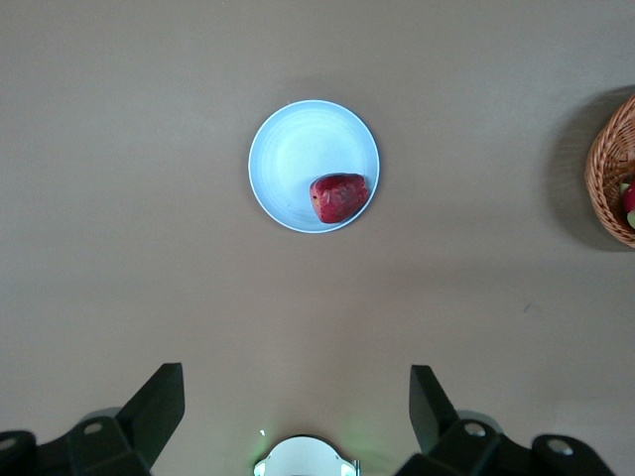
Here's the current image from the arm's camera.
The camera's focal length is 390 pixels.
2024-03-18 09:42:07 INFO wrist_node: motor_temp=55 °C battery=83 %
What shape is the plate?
The plate is round.
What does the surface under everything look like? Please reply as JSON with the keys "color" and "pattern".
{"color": "greyish beige", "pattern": "plain"}
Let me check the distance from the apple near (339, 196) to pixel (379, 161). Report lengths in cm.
9.3
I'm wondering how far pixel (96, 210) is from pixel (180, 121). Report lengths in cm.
20.5
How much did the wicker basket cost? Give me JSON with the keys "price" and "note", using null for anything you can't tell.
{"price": null, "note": "The photo doesn't show what the basket cost."}
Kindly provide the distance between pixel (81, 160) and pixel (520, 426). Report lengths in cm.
87.5
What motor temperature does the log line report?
The log line reports a motor temperature of 55 °C.
